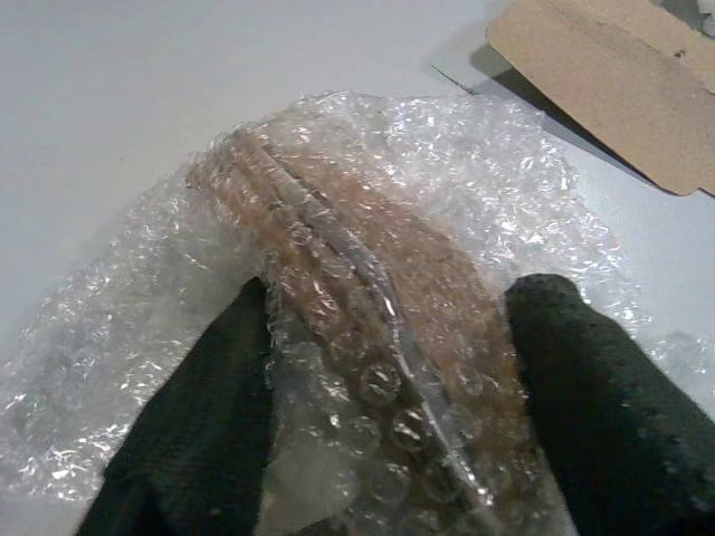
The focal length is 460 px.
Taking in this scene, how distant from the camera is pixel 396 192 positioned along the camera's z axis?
0.104 meters

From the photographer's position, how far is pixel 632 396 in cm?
6.0

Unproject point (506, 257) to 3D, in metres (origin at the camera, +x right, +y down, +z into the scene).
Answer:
(0.036, -0.002, 0.113)

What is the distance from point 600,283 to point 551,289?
4.4 centimetres

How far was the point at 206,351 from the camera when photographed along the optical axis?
71 millimetres

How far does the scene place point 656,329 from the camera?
110mm

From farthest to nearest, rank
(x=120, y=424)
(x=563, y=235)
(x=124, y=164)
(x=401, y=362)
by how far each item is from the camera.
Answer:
(x=124, y=164) > (x=563, y=235) > (x=120, y=424) > (x=401, y=362)

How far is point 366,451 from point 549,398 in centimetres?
3.0

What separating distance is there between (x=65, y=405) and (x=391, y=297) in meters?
0.080

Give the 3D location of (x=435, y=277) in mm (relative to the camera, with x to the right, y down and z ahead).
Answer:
(13, 2, 82)

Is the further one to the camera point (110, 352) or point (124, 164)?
point (124, 164)

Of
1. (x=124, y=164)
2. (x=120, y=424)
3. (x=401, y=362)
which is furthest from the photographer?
(x=124, y=164)

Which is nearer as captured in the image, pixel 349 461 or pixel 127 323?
pixel 349 461

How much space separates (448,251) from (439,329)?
0.062 ft

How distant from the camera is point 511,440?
7.3 cm

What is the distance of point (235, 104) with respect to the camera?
0.171 metres

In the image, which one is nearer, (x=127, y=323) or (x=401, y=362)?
(x=401, y=362)

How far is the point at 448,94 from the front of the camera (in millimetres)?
158

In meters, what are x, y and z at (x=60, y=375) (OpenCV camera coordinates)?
(-0.070, 0.025, 0.106)

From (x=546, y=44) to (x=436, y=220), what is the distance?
0.093 m

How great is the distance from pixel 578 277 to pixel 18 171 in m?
0.189

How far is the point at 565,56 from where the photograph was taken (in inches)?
6.03

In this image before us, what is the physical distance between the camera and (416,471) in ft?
0.223
